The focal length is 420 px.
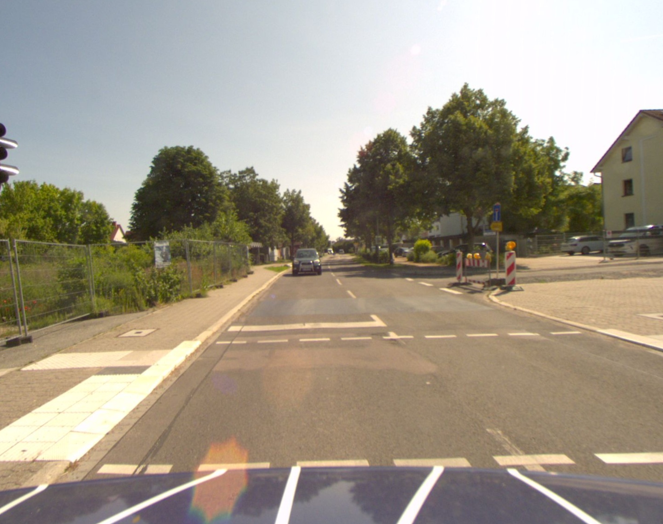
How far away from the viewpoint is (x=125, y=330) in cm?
877

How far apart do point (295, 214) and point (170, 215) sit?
22336mm

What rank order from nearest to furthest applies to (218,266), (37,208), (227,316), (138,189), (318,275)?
(227,316) → (218,266) → (318,275) → (37,208) → (138,189)

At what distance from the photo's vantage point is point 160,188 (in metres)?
46.4

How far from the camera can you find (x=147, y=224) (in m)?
47.7

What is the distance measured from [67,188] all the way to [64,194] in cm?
93

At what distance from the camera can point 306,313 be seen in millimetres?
10955

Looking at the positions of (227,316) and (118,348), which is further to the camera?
(227,316)

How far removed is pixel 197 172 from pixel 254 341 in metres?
42.8

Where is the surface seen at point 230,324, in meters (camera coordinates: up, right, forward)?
(-1.44, -2.38, 9.58)

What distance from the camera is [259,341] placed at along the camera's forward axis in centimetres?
777

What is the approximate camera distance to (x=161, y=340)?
25.2ft

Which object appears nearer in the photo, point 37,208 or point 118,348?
point 118,348

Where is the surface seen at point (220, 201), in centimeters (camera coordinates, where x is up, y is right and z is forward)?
(685, -1289, 4697)

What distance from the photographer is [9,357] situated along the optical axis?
7.09 m

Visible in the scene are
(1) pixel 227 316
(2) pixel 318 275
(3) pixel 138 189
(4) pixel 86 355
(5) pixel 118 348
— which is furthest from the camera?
(3) pixel 138 189

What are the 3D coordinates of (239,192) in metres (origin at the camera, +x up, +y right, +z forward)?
(9.48, -12.93, 56.49)

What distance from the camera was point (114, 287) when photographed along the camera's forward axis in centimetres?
1284

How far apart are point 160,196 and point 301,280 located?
30.2 meters

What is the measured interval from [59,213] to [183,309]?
54.0 metres

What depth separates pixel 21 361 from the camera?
6.60 m

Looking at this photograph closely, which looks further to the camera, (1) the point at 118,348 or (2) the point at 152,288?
(2) the point at 152,288

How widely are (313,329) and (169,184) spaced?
4330 cm
